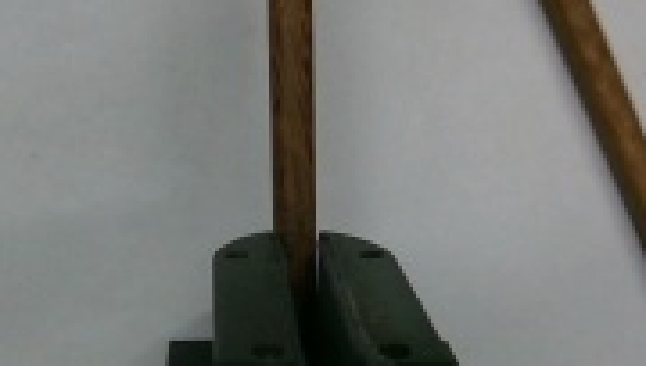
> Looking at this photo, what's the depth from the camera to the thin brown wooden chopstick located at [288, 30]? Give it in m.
The depth is 0.107 metres.
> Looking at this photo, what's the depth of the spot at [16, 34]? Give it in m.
The depth is 0.122 metres.
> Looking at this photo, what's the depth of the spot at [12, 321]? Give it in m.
The depth is 0.116 metres.
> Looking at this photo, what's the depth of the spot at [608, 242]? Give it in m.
The depth is 0.139 metres.
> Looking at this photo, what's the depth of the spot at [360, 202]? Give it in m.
The depth is 0.131 metres.
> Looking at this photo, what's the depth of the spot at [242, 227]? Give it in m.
The depth is 0.126 metres.
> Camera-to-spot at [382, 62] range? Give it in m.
Roughly 0.134 metres.
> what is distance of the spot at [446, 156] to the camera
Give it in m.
Roughly 0.135 metres.
